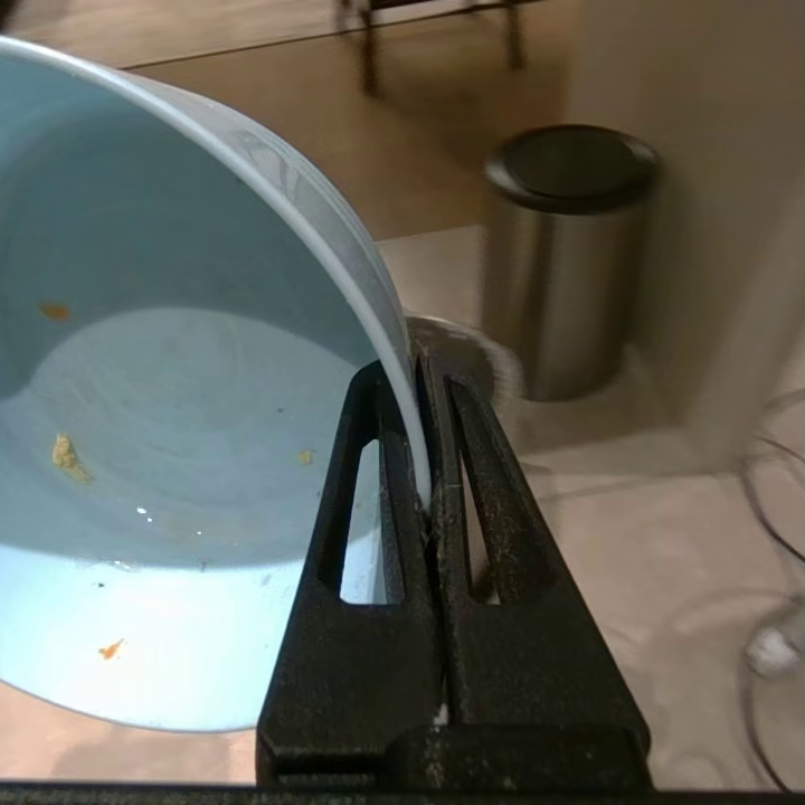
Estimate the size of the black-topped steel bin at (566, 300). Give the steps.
Physical span ≈ 35.8 cm
Endpoints: (563, 398), (573, 125)
Span in pixels = √((573 - 563)² + (398 - 125)²) = 273 px
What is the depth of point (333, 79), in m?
1.854
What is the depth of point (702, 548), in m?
0.849
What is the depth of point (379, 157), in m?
1.557
